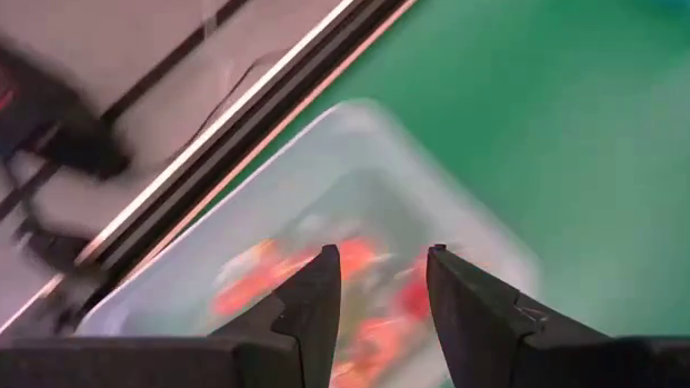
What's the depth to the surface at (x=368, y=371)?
I'd estimate 206 millimetres.
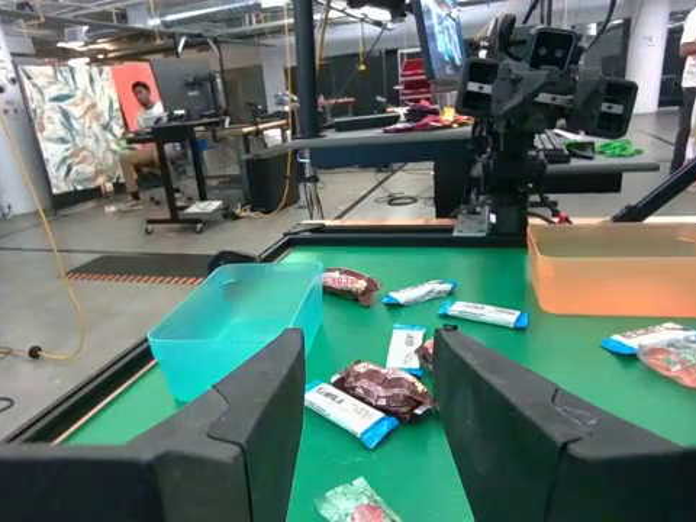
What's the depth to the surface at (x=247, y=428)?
I'd estimate 62 millimetres.
